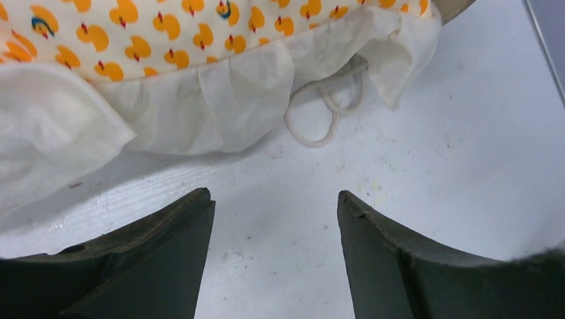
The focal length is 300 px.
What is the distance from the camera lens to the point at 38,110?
0.613 ft

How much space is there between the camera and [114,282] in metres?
0.07

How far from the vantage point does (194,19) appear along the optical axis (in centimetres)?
18.7

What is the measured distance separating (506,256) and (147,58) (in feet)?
1.73

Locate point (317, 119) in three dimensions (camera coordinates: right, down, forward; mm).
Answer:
(45, -51, 376)

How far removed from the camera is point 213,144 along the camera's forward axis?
0.865 feet

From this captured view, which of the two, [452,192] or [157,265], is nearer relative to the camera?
[157,265]

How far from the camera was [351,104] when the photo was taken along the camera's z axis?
15.38 inches

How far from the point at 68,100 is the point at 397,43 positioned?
0.25 m

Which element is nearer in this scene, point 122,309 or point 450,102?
point 122,309

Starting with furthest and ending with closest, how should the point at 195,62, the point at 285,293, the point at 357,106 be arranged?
the point at 357,106, the point at 285,293, the point at 195,62

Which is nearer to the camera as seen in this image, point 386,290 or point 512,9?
point 386,290

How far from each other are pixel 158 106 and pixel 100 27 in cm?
5.9

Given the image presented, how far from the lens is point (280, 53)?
0.23 m

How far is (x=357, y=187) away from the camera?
0.38 meters

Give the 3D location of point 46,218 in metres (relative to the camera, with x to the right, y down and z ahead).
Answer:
(-0.229, 0.058, 0.287)

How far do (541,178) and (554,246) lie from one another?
4.29 inches

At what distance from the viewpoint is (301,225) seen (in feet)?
1.17

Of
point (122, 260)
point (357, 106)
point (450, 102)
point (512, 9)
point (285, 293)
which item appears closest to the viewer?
point (122, 260)

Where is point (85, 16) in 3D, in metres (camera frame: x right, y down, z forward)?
(-0.116, -0.084, 0.175)

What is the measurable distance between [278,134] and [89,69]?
8.18 inches

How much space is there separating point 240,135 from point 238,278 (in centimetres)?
16.6

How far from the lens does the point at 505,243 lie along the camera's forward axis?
1.436 feet
